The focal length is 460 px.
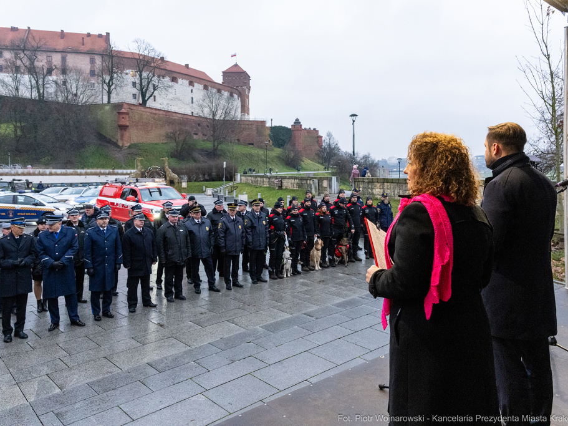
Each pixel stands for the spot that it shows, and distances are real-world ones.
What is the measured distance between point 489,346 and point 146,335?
5628mm

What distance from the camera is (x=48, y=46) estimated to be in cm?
7777

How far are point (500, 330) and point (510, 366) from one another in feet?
0.85

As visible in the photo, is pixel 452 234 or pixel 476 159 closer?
pixel 452 234

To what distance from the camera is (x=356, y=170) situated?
27695 millimetres

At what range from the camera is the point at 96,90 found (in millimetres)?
76153

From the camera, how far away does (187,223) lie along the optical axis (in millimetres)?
10027

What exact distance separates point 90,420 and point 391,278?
352 centimetres

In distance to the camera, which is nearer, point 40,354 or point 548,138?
point 40,354

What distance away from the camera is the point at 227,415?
4181mm

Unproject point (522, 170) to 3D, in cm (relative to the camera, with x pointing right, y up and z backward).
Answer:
(157, 28, -304)

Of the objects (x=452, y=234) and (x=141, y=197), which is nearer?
(x=452, y=234)

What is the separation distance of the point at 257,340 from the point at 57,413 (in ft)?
8.84

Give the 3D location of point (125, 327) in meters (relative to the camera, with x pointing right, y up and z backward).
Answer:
(-2.54, -1.84, -7.26)

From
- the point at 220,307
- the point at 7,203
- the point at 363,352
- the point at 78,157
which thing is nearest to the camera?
the point at 363,352

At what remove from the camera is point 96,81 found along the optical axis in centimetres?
7745

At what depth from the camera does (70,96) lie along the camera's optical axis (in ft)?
236

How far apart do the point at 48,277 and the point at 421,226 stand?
22.3 ft

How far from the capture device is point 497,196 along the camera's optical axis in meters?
3.00

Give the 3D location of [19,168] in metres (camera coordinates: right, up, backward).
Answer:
(-34.29, 5.82, -58.31)

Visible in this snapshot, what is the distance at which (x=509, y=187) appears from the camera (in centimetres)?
297

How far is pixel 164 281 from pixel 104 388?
13.8ft

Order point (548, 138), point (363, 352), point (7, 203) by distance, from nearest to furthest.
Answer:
point (363, 352) → point (548, 138) → point (7, 203)
